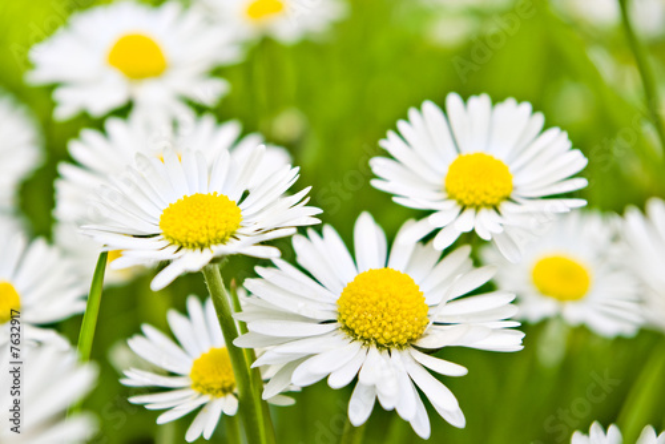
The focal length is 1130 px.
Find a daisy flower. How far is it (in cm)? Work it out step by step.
Location: (374, 319)
Edges: (238, 314), (520, 333)
Apparent size = √((520 - 238)² + (333 - 314)²) = 283 px
Physical size ≈ 2.4 cm
Depth = focal length · physical size / apparent size = 1130 · 2.4 / 283 = 9.6 cm
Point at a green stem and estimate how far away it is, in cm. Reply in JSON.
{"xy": [92, 310], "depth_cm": 9.2}
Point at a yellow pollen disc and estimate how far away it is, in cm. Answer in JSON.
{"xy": [383, 309], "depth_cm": 9.8}
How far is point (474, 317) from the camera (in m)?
0.10
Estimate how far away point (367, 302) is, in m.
0.10
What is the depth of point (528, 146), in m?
0.12
